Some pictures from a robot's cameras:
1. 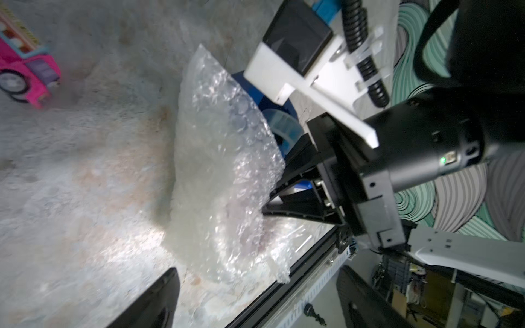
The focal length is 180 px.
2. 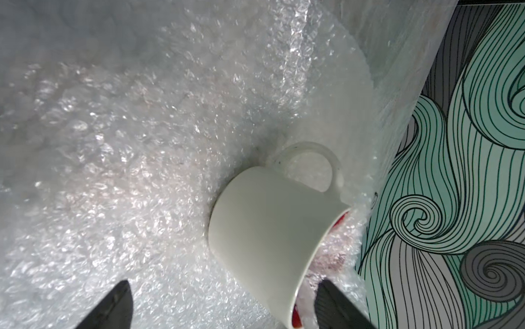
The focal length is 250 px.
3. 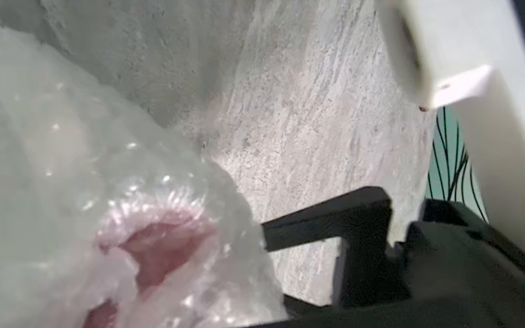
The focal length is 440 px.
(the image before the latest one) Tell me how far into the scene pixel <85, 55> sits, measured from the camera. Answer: 3.8 in
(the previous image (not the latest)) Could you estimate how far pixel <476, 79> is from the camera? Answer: 25.7 in
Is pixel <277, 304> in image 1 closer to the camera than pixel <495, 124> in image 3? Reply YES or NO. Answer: NO
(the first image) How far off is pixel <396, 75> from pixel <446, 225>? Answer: 18.5 in
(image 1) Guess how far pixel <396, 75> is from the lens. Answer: 22.4 in
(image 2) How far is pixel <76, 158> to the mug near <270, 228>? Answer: 4.7 in
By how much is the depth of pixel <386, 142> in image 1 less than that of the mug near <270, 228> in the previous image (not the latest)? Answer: 1.9 in
